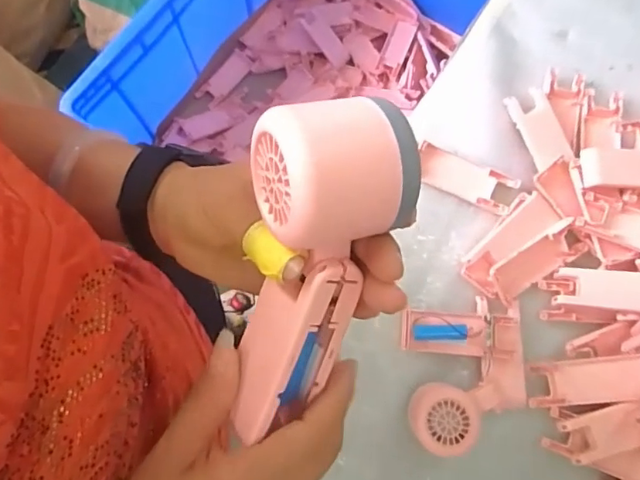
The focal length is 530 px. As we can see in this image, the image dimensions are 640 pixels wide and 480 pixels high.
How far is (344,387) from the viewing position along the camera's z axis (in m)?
0.260

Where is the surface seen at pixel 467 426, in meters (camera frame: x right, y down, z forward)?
(0.124, 0.157, 0.450)

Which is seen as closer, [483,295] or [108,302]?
[108,302]

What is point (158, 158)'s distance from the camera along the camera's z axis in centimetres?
30.6

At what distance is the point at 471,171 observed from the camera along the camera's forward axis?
1.757 ft

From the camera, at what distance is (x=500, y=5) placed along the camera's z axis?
573 mm

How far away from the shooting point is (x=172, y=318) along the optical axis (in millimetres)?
421

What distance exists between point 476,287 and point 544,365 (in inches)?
3.66

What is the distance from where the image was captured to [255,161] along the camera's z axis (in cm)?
22.3

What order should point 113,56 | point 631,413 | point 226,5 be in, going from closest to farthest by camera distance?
point 631,413, point 113,56, point 226,5

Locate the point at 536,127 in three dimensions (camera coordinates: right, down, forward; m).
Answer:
(0.218, -0.114, 0.532)

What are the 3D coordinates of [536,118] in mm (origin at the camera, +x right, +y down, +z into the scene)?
(219, -123, 533)

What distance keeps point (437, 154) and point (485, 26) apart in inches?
6.21

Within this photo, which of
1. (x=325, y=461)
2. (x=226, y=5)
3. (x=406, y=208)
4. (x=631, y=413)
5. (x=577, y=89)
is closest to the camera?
(x=406, y=208)

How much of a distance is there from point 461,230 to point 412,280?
71mm

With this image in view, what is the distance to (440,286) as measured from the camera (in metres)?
0.515

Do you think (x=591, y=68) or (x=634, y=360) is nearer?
(x=634, y=360)

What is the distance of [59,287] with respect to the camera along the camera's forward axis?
0.253 m

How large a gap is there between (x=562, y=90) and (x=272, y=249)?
44.1cm

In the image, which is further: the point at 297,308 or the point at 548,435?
the point at 548,435

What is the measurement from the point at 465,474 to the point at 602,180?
0.993ft

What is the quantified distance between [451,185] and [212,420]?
0.369m

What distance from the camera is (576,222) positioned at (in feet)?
1.650
